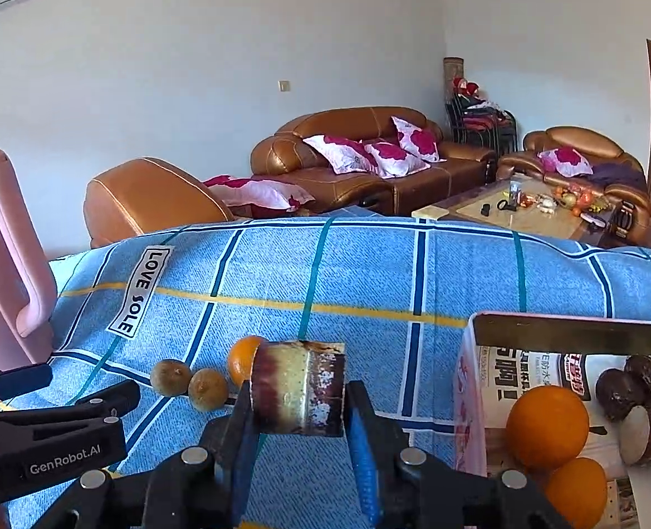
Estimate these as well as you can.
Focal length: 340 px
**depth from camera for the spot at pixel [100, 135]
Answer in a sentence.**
The estimated depth of the spot at pixel [100, 135] from the camera is 1.662 metres.

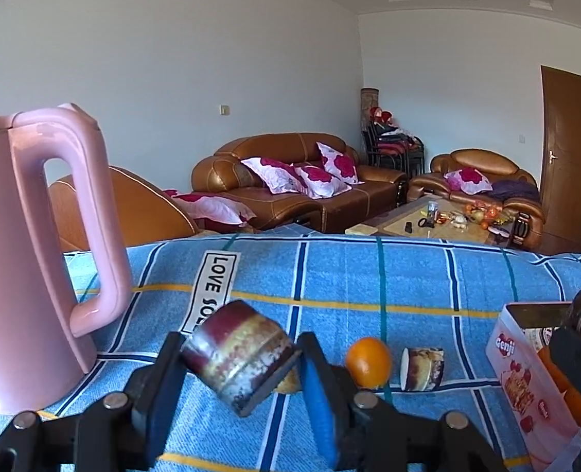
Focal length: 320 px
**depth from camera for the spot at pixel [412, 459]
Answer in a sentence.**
The estimated depth of the spot at pixel [412, 459] from the camera is 0.062 metres.

